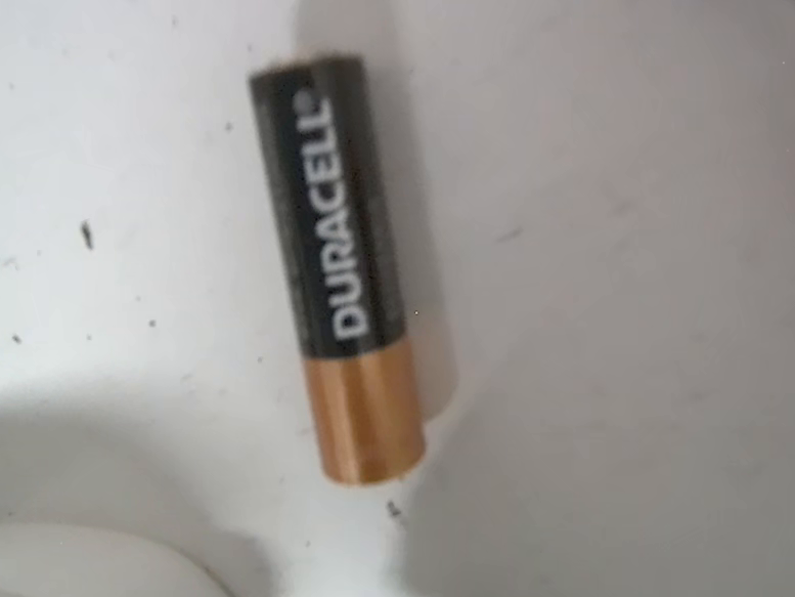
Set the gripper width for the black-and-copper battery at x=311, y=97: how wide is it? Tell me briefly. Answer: Looks like 0.5 in.
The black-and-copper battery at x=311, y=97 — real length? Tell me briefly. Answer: I'd put the black-and-copper battery at x=311, y=97 at 1.9 in.
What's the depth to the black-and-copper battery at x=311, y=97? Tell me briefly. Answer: I'd say 3.0 in.
